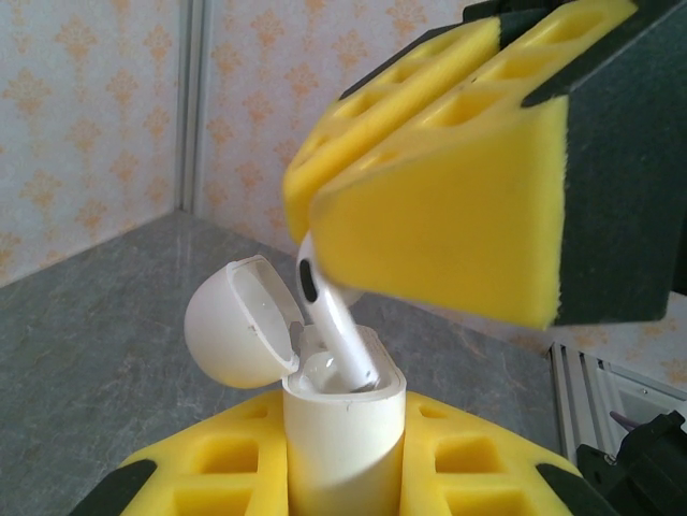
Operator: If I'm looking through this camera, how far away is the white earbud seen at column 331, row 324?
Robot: 71 millimeters
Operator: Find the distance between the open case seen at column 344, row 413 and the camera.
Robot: 63 millimeters
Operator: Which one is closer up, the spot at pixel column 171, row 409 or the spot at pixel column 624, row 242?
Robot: the spot at pixel column 624, row 242
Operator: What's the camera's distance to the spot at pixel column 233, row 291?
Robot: 64 millimeters
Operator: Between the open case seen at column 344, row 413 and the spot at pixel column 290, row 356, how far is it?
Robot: 12 millimeters
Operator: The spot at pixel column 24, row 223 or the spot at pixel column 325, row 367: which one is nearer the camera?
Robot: the spot at pixel column 325, row 367
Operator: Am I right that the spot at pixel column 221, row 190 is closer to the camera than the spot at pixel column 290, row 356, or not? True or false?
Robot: false
